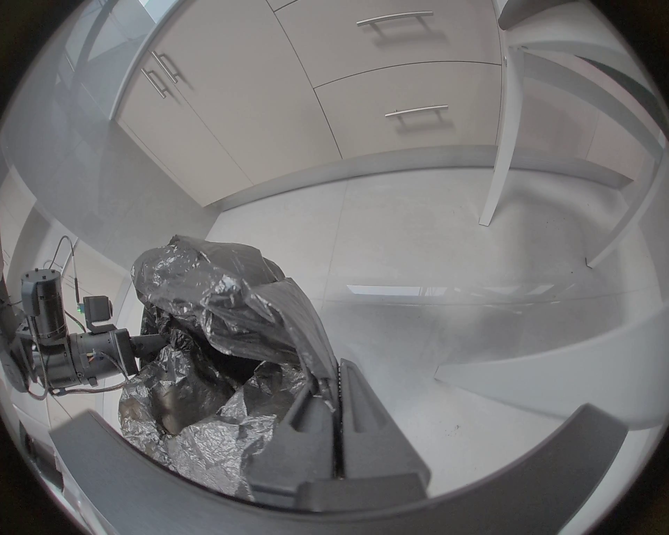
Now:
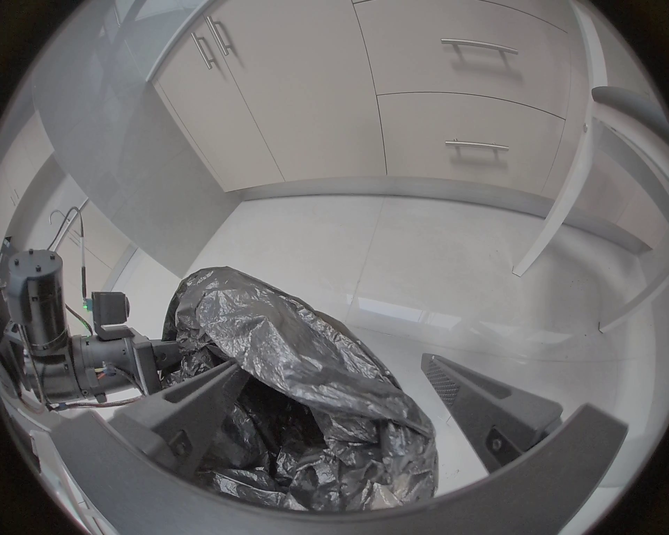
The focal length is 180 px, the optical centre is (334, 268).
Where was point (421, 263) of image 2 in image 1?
[386, 233]
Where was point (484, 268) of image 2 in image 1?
[449, 225]
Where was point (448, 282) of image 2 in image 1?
[415, 245]
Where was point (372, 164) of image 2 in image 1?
[326, 152]
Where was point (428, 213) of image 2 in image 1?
[389, 186]
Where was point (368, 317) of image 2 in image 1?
[343, 290]
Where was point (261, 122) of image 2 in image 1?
[219, 136]
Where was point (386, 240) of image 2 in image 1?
[352, 219]
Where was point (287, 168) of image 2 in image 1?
[253, 172]
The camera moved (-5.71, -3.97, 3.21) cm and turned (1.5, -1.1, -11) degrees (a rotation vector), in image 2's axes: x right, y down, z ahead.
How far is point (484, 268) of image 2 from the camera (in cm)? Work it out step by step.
Same point in image 1: (449, 225)
Lens distortion: too large to triangulate
Depth by eye ≈ 36.6 cm
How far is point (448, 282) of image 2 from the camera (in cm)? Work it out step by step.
Same point in image 1: (415, 245)
Lens distortion: too large to triangulate
Depth by eye ≈ 37.7 cm
